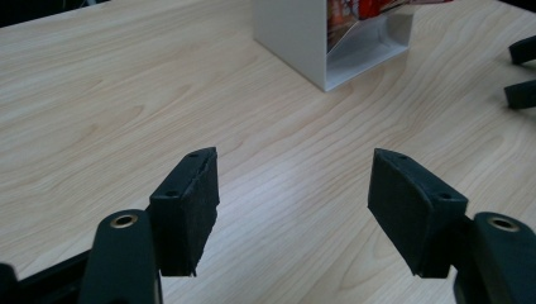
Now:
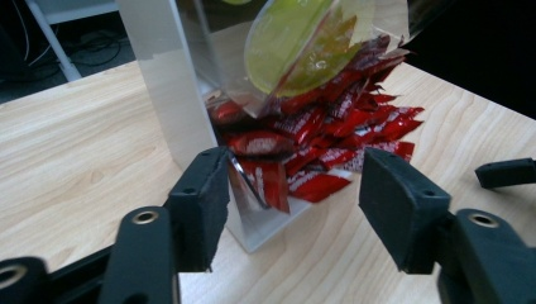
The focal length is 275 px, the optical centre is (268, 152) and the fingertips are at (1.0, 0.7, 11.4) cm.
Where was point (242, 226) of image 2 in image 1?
[326, 67]
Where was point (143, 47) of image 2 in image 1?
out of view
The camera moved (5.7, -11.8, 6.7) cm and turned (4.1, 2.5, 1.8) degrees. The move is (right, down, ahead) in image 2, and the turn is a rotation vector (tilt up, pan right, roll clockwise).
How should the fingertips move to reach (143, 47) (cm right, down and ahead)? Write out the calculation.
In image 1: out of view, so can't triangulate
Estimated depth ~ 16.6 cm
Right of the camera = (x - centre x) * depth / focal length = (143 - 268) * 16.6 / 275 = -7.5 cm
Down from the camera = (y - centre y) * depth / focal length = (47 - 152) * 16.6 / 275 = -6.3 cm
From the fingertips = (right, down, depth) - fingertips = (-7.5, -6.3, 16.6) - (1.0, 0.7, 11.4) = (-8.5, -7.0, 5.2) cm
Is that point where the fingertips would close? no
